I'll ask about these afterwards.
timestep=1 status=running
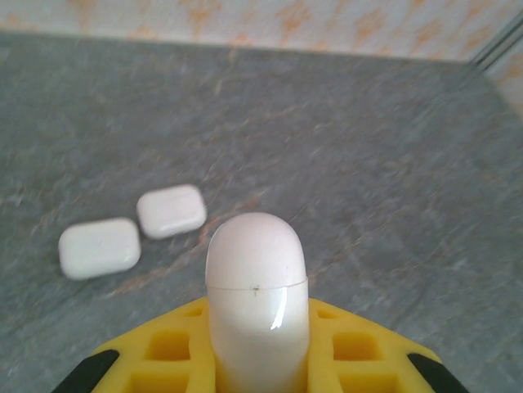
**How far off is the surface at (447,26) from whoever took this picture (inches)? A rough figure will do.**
The range from the camera to the surface at (447,26) is 23 inches.

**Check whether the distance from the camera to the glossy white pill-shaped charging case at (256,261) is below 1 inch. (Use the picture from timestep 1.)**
no

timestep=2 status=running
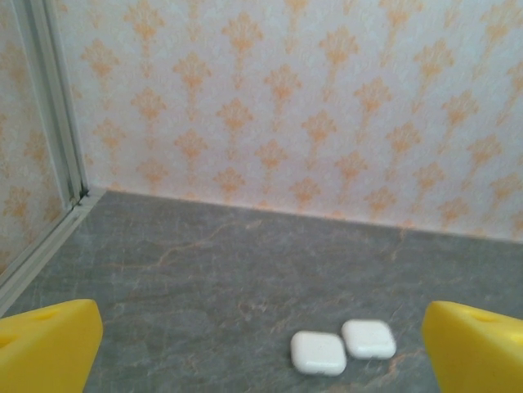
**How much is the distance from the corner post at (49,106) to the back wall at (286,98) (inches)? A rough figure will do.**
The segment joining the corner post at (49,106) and the back wall at (286,98) has a length of 15 inches.

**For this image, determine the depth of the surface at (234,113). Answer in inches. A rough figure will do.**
The surface at (234,113) lies at roughly 21 inches from the camera.

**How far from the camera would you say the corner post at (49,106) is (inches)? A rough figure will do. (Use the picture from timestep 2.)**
The camera sees the corner post at (49,106) at a depth of 20 inches.

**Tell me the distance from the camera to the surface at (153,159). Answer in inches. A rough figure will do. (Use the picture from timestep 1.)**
The distance from the camera to the surface at (153,159) is 13 inches.

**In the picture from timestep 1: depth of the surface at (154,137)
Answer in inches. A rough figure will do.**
The range from the camera to the surface at (154,137) is 14 inches.

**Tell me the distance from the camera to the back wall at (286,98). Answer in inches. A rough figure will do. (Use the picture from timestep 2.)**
From the lens, the back wall at (286,98) is about 20 inches away.

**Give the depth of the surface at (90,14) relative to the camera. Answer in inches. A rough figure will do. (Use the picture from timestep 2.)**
The z-distance from the camera to the surface at (90,14) is 18 inches.

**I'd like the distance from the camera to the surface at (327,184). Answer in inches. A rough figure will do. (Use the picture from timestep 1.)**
The estimated depth of the surface at (327,184) from the camera is 15 inches.

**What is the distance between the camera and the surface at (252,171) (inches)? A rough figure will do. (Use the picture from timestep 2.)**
The camera's distance to the surface at (252,171) comes out to 23 inches.

